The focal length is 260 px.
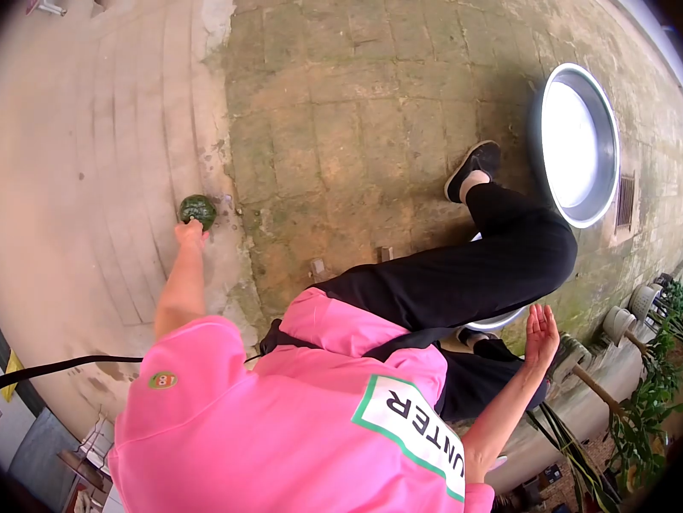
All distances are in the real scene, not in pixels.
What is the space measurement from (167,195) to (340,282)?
57.7 cm

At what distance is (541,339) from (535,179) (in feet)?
1.799

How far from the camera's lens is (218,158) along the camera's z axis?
0.620 meters

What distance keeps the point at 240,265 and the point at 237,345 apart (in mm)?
534

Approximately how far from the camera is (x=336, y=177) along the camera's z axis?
0.662 metres

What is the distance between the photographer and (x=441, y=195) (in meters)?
0.690

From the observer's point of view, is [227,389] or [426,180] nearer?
[227,389]

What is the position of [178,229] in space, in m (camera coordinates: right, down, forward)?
(-0.351, -0.055, 0.483)

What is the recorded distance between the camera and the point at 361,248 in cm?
73.3

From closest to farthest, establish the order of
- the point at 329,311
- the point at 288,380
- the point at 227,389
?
the point at 227,389, the point at 288,380, the point at 329,311

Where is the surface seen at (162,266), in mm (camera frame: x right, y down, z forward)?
(-556, 37, 678)

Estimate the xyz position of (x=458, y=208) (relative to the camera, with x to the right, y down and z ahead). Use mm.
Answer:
(342, -137, 704)

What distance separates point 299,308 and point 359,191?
39.0 cm

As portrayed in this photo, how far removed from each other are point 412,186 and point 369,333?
0.475 metres

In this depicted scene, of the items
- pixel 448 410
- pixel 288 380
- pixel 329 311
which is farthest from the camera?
pixel 448 410

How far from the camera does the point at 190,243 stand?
0.445 meters

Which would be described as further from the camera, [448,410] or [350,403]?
[448,410]

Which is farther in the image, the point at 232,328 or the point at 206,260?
the point at 206,260

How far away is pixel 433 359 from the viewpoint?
35.9 cm

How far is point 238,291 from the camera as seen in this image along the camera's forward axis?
756 millimetres

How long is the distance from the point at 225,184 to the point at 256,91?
26.8 cm

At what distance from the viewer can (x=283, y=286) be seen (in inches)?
29.98

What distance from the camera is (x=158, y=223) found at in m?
0.628
